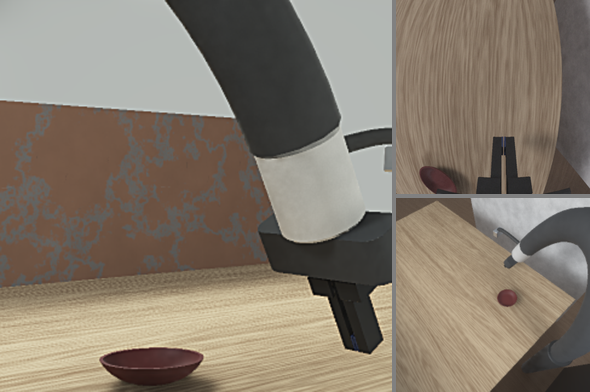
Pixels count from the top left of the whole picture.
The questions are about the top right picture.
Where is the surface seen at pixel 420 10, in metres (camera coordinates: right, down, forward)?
(-0.164, -0.189, 0.178)

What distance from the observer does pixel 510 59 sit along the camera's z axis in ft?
0.54

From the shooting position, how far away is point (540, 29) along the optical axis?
0.507 ft

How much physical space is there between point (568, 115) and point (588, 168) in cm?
34.5

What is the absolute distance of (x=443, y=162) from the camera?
18.6cm

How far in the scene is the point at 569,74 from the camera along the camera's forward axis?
60.2 centimetres

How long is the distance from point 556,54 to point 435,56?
19.5 cm

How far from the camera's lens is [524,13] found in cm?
15.6

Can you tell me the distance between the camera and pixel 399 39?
0.19 metres

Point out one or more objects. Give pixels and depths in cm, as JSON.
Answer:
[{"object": "bowl", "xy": [436, 179], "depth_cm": 18.7}]

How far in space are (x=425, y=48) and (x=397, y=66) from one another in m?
0.09

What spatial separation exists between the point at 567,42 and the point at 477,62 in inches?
27.65

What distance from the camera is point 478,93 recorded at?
171mm

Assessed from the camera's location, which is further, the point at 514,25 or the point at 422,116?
the point at 422,116

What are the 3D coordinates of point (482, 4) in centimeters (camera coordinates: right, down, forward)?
(-2.2, -16.2, 16.3)

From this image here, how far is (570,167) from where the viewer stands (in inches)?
40.27

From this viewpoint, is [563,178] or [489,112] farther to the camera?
[563,178]
